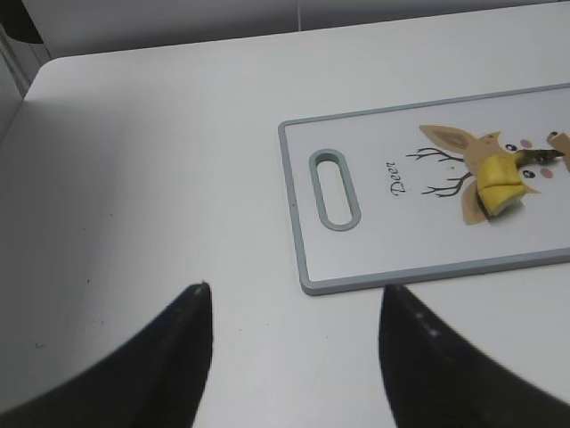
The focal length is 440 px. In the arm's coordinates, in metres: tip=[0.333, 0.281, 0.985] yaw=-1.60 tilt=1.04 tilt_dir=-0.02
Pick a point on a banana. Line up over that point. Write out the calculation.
Banana: at (499, 176)
Spot straight below the gripper: below the image
Gap right in the image ≈ 0.186 m
Gap up in the image ≈ 0.223 m
Image right, in the arm's axes = (cos(yaw), sin(yaw)) = (cos(-1.60), sin(-1.60)) = (-0.029, -1.000)
Image up, in the arm's axes = (-sin(yaw), cos(yaw)) = (1.000, -0.029)
Move = gap right × image right + gap up × image up = 0.186 × (-0.029, -1.000) + 0.223 × (1.000, -0.029) = (0.218, -0.192) m
New position = tip + move = (0.333, 0.281) + (0.218, -0.192) = (0.551, 0.089) m
Distance to move = √(0.218² + (-0.192)²) = 0.290 m
Lined up to begin with (within 0.02 m)? 0.290 ≥ 0.02, so no
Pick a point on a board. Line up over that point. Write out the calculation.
Board: at (374, 259)
Spot straight below the gripper: below the image
Gap right in the image ≈ 0.069 m
Gap up in the image ≈ 0.157 m
Image right, in the arm's axes = (cos(yaw), sin(yaw)) = (cos(-1.60), sin(-1.60)) = (-0.029, -1.000)
Image up, in the arm's axes = (-sin(yaw), cos(yaw)) = (1.000, -0.029)
Move = gap right × image right + gap up × image up = 0.069 × (-0.029, -1.000) + 0.157 × (1.000, -0.029) = (0.155, -0.074) m
New position = tip + move = (0.333, 0.281) + (0.155, -0.074) = (0.488, 0.207) m
Distance to move = √(0.155² + (-0.074)²) = 0.172 m
Lined up to begin with (within 0.02 m)? 0.172 ≥ 0.02, so no
